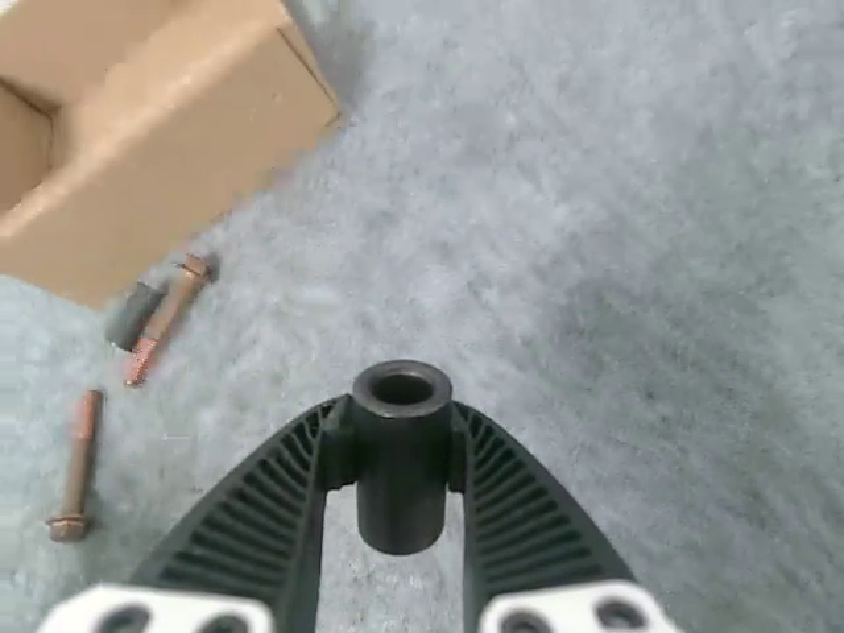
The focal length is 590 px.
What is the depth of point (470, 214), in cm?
27.2
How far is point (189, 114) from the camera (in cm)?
27.2
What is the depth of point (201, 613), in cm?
7.3
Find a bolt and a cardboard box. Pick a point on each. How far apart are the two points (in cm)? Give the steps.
Bolt: pixel (69, 526), depth ≈ 27.4 cm
Cardboard box: pixel (150, 111), depth ≈ 26.7 cm
Offset across the image ≈ 19.3 cm
Depth offset = 27.4 - 26.7 = 0.7 cm
Straight-line distance = √(offset across the image² + depth offset²) = √(19.3² + 0.7²) = 19.3 cm
